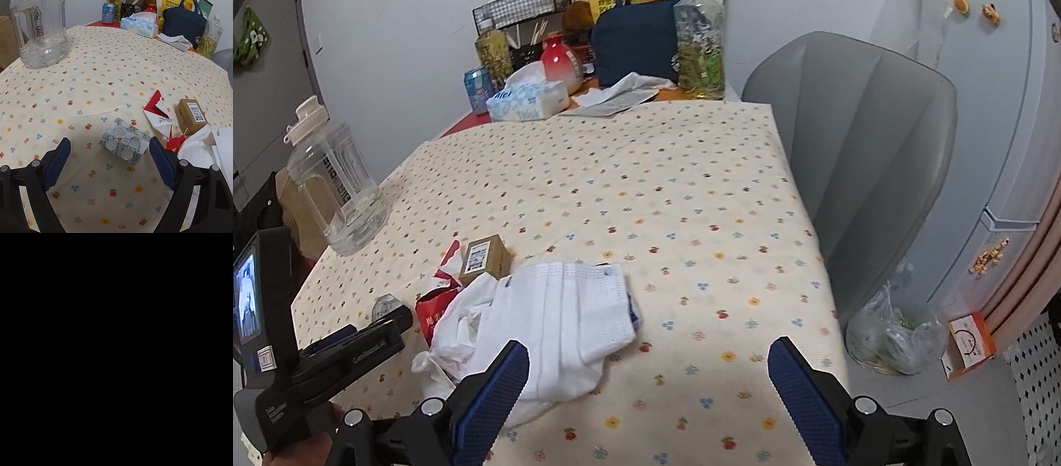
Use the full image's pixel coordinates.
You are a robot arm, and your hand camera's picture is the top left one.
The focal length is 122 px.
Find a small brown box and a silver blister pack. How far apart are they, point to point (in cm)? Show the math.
Small brown box: at (190, 116), depth ≈ 13.0 cm
Silver blister pack: at (125, 141), depth ≈ 10.7 cm
Difference in the image plane ≈ 9.1 cm
Depth difference = 13.0 − 10.7 = 2.3 cm
Straight-line distance = √(difference in the image plane² + depth difference²) = √(9.1² + 2.3²) = 9.4 cm
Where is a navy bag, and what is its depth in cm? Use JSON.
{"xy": [184, 23], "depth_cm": 38.5}
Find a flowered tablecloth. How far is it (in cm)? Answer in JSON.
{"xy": [79, 90], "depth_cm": 18.0}
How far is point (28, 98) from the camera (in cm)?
16.3
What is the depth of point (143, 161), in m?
0.119
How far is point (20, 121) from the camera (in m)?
0.135
